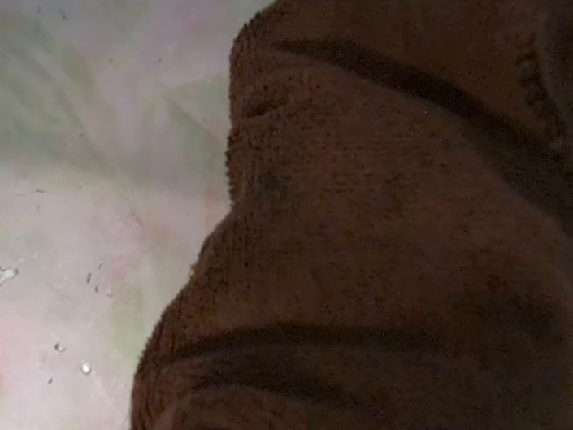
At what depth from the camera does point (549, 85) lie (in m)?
0.114

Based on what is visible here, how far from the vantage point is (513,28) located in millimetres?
114

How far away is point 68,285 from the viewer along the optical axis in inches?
5.25

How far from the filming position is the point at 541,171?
0.114 metres

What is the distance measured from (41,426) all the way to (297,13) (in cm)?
11.5

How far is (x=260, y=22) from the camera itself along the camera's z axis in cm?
12.3

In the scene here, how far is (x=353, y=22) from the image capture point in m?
0.120

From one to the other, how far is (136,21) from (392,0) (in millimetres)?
60

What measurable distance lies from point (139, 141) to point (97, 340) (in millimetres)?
48

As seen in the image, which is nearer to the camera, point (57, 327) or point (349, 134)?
point (349, 134)

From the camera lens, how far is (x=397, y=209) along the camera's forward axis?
4.28 inches

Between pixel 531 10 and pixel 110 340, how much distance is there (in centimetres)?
11.3

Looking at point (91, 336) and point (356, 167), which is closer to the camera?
point (356, 167)

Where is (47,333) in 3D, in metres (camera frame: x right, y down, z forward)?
(-0.062, 0.029, 0.134)

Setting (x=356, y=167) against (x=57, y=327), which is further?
(x=57, y=327)

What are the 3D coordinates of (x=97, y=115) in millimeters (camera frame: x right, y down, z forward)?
(-48, -23, 131)

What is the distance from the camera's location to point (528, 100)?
0.115 metres

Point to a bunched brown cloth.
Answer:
(451, 243)
